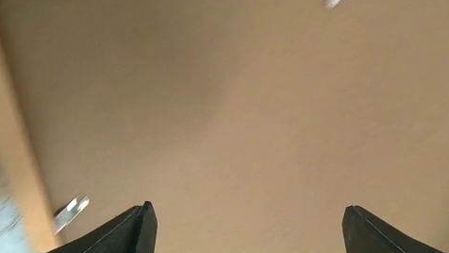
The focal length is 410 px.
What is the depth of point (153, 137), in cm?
23.5
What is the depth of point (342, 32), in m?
0.259
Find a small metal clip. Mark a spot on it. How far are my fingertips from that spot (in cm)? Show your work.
Where the fingertips would meet: pixel (248, 210), depth ~ 14.9 cm
Small metal clip: pixel (65, 215), depth ~ 22.3 cm
Ahead = object depth - fingertip depth = 22.3 - 14.9 = 7.4 cm
Right of the fingertips ~ -10.3 cm
Down from the fingertips ~ 1.2 cm
Straight-line distance = sqrt(ahead**2 + right**2 + down**2) = sqrt(7.4**2 + (-10.3)**2 + 1.2**2) = 12.7 cm
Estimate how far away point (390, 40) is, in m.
0.273
